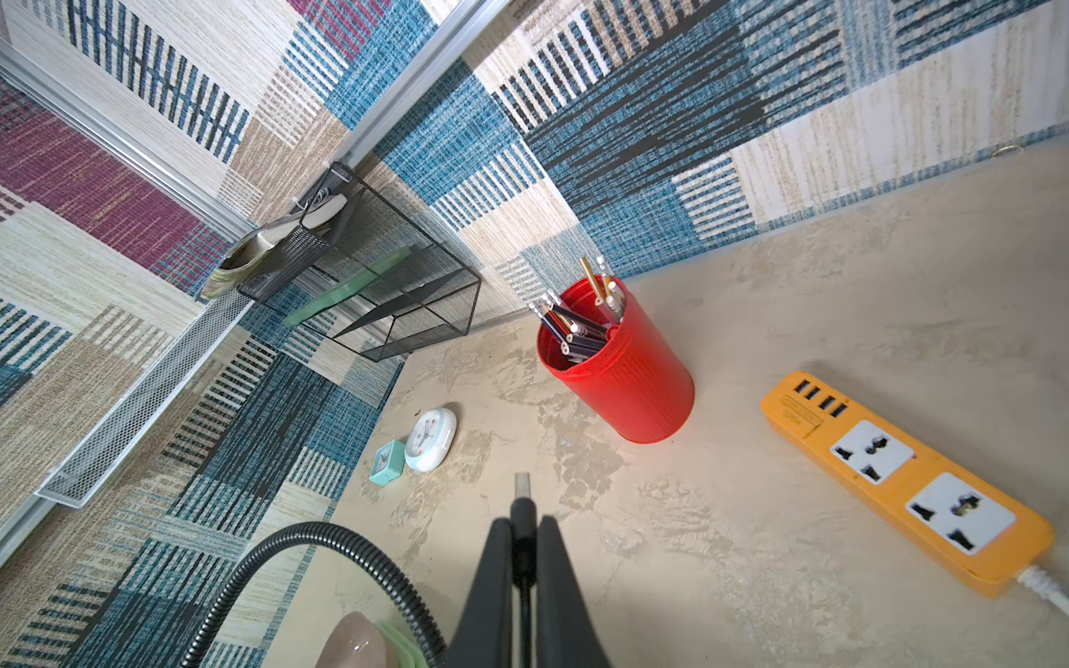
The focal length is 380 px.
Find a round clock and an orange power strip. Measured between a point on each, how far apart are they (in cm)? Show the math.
Round clock: pixel (436, 425), depth ≈ 65.9 cm
Orange power strip: pixel (933, 509), depth ≈ 23.9 cm
Offset across the image ≈ 42.3 cm
Depth offset = 65.9 - 23.9 = 42.0 cm
Total distance = sqrt(offset across the image^2 + depth offset^2) = sqrt(42.3^2 + 42.0^2) = 59.6 cm
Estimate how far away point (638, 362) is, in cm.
35.0
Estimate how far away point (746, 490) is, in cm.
33.7
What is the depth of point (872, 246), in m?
0.385
